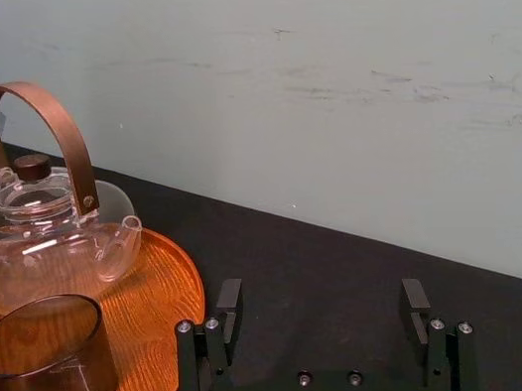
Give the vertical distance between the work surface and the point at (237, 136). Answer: It's 9.3 centimeters up.
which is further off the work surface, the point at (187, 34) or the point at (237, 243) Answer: The point at (187, 34) is higher.
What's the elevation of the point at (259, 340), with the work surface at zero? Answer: Its height is 0.0 centimeters.
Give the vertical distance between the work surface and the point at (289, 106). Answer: It's 14.0 centimeters up.
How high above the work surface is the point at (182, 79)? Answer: It's 15.7 centimeters up.
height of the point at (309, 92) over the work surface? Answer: It's 15.9 centimeters up.
